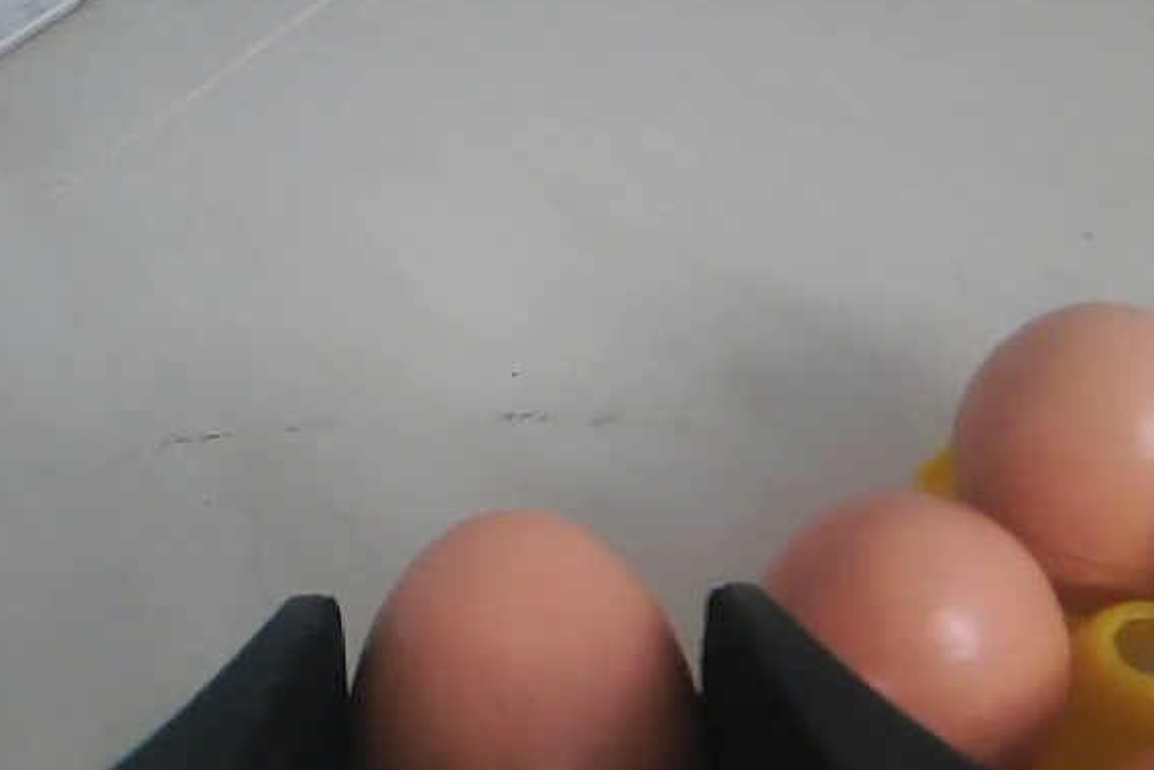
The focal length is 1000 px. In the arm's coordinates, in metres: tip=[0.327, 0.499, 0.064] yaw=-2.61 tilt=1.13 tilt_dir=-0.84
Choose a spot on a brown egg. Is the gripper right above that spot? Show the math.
Brown egg: pixel (525, 724)
Spot straight below the gripper: (522, 668)
Offset right in the image ≈ 0.005 m
Offset up in the image ≈ -0.012 m
Image right, in the arm's axes = (cos(yaw), sin(yaw)) = (cos(-2.61), sin(-2.61)) = (-0.862, -0.507)
Image up, in the arm's axes = (-sin(yaw), cos(yaw)) = (0.507, -0.862)
Move = offset right × image right + offset up × image up = 0.005 × (-0.862, -0.507) + (-0.012) × (0.507, -0.862) = (-0.010, 0.008) m
New position = tip + move = (0.327, 0.499) + (-0.010, 0.008) = (0.317, 0.507) m
Length of the move = √((-0.010)² + 0.008²) = 0.013 m
Lined up (within 0.02 m)? 0.013 < 0.02, so yes
